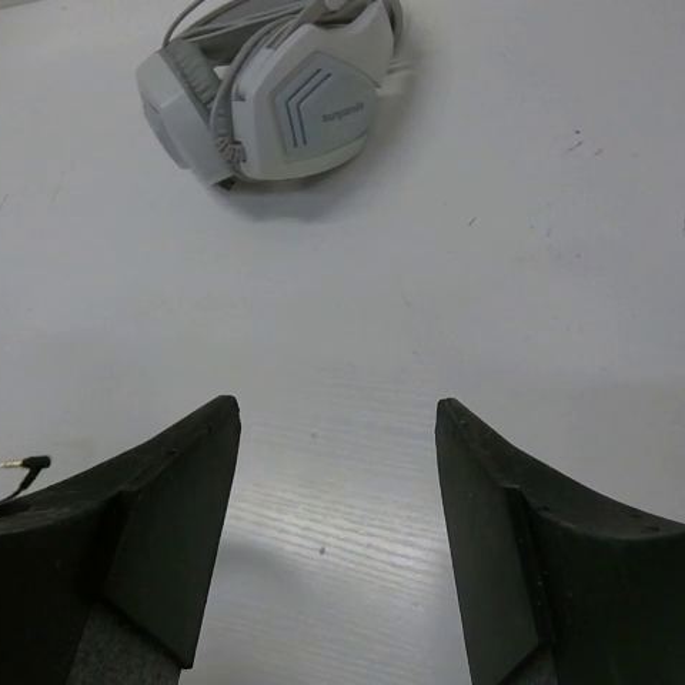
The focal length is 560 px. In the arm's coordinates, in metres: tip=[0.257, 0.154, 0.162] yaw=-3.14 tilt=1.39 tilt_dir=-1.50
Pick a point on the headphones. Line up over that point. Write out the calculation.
Headphones: pixel (288, 110)
Spot straight below the gripper: (449, 518)
Error right in the picture: about -0.064 m
Error up in the picture: about 0.223 m
Picture right, in the arm's axes = (cos(yaw), sin(yaw)) = (cos(-3.14), sin(-3.14)) = (-1.000, -0.002)
Picture up, in the arm's axes = (-sin(yaw), cos(yaw)) = (0.002, -1.000)
Move = error right * picture right + error up * picture up = -0.064 * (-1.000, -0.002) + 0.223 * (0.002, -1.000) = (0.064, -0.223) m
Target = tip + move = (0.257, 0.154) + (0.064, -0.223) = (0.321, -0.069) m
Length of the move = sqrt(0.064^2 + (-0.223)^2) = 0.232 m
Already lined up (within 0.02 m)? 0.232 >= 0.02, so no
